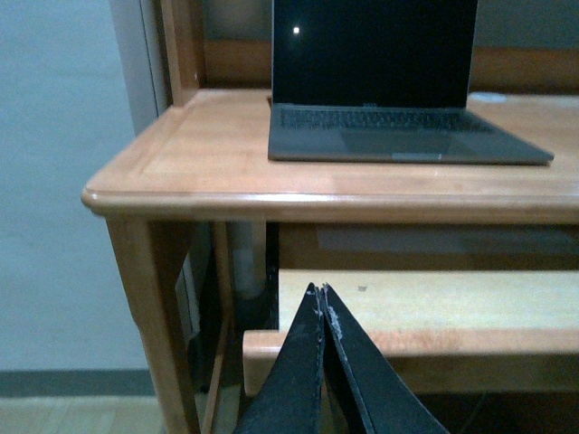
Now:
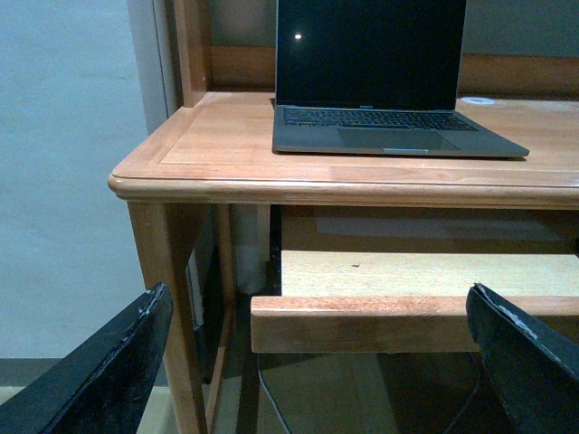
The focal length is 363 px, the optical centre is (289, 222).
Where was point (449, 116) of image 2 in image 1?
[460, 114]
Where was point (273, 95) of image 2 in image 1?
[270, 93]
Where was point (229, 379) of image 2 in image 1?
[228, 387]
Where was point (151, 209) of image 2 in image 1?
[132, 226]
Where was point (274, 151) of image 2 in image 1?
[270, 158]
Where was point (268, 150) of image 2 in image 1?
[263, 157]
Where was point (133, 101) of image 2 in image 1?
[119, 102]
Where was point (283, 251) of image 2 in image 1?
[281, 271]
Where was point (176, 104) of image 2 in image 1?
[166, 103]
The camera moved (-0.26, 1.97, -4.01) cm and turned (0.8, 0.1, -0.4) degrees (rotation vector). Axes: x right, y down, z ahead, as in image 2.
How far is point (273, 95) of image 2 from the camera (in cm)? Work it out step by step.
Match in image 1: (270, 93)
Lens distortion: small
Corrected for the turn = (270, 93) rotated by (-0.8, -0.1, 0.4) degrees = (270, 99)
Disparity in y = 99 - 95 = 4 px, too small to triangulate
Depth by eye ≈ 67.9 cm
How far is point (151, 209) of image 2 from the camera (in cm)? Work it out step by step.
Match in image 1: (132, 226)
Lens distortion: small
Corrected for the turn = (132, 226) rotated by (-0.8, -0.1, 0.4) degrees = (131, 230)
Disparity in y = 230 - 209 = 21 px
Pixels from centre = 230 - 222 = 8 px
Depth = (focal length × move down - pixels from centre × move ahead) / disparity = (363 × 1.97 - 8 × (-4.01)) / 21 = (715.11 - (-32.08)) / 21 = 747.19 / 21 = 35.6 cm
